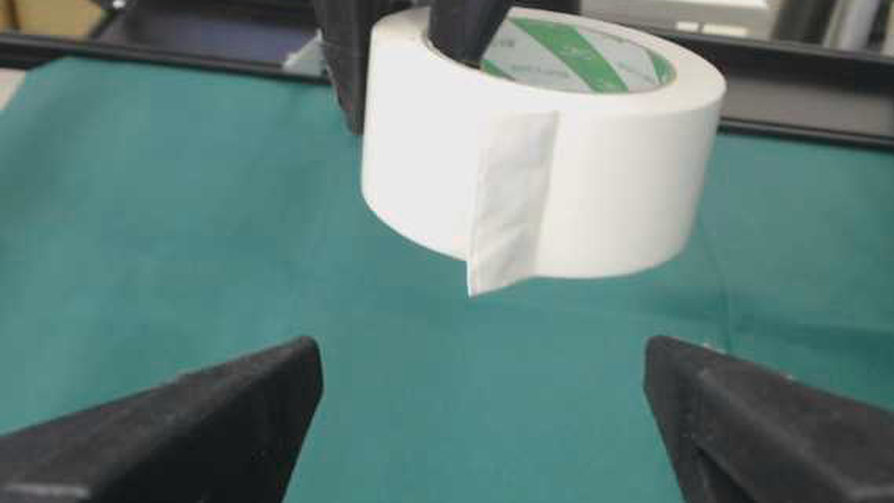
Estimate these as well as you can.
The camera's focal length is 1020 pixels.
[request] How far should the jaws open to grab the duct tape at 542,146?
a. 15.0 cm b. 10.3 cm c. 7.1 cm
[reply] b
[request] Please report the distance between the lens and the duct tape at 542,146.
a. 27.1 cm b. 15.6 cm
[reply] a
